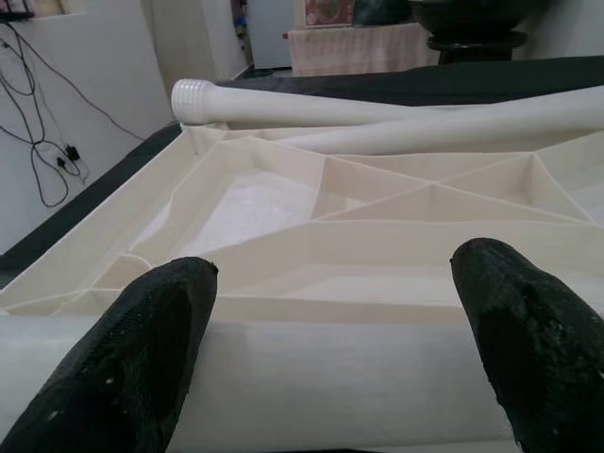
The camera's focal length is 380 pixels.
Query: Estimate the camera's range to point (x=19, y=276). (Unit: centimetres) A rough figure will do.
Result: 22
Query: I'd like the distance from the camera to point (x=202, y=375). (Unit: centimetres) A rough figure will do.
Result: 9
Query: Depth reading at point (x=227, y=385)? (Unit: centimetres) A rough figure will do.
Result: 9
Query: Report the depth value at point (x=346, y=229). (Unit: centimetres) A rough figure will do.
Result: 25
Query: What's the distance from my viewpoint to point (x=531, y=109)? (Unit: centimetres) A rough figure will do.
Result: 32
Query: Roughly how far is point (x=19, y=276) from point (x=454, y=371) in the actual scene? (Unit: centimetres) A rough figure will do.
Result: 24
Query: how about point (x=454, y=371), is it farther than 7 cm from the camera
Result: Yes
